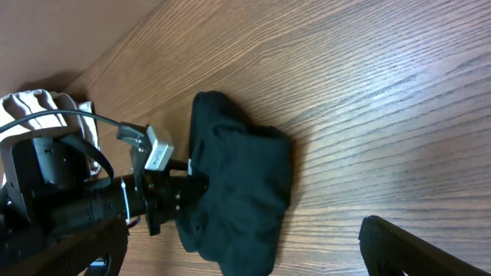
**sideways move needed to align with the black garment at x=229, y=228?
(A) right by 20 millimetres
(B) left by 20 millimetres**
B

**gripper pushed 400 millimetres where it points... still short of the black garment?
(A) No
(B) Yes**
A

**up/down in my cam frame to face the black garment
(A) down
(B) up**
A

